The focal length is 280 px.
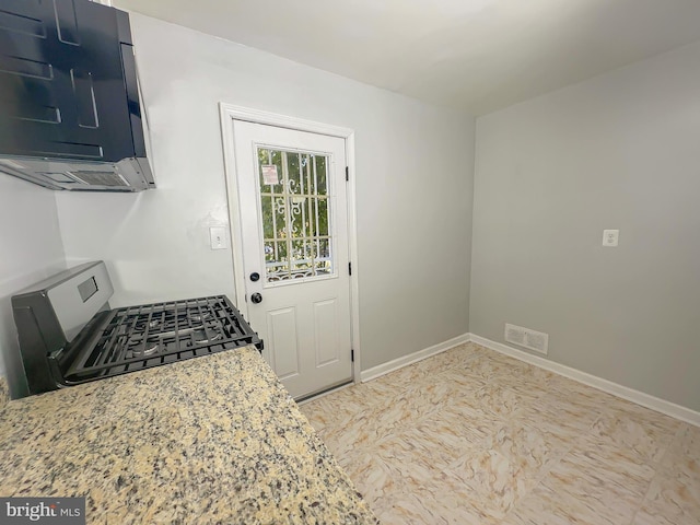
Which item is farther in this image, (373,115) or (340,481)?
(373,115)

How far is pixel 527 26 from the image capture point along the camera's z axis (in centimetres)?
156

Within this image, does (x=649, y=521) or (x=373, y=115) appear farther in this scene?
(x=373, y=115)

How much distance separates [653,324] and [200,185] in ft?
10.5

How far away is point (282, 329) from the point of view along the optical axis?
2.07 meters

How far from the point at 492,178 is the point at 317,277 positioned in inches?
81.2

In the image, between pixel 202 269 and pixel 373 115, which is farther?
pixel 373 115

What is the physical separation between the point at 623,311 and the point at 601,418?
815 millimetres

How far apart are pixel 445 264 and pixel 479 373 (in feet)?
3.52

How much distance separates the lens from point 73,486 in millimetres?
498

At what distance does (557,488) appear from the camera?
1.47 metres

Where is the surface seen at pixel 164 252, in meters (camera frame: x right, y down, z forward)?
(-1.05, -0.06, 1.59)

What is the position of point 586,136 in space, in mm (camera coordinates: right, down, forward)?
(1865, -995, 2223)

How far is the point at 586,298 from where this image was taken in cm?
233

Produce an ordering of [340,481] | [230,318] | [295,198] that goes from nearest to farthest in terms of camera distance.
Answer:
[340,481]
[230,318]
[295,198]

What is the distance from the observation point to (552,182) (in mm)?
2438

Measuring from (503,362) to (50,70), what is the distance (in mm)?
3320

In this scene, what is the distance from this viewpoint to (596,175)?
7.23ft

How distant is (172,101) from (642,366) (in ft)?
11.8

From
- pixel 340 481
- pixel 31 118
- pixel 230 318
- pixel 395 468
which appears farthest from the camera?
pixel 395 468

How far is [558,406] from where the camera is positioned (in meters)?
2.10

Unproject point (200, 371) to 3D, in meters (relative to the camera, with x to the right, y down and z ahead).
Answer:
(-0.46, 0.34, 0.87)

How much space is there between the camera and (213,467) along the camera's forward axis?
1.71 ft
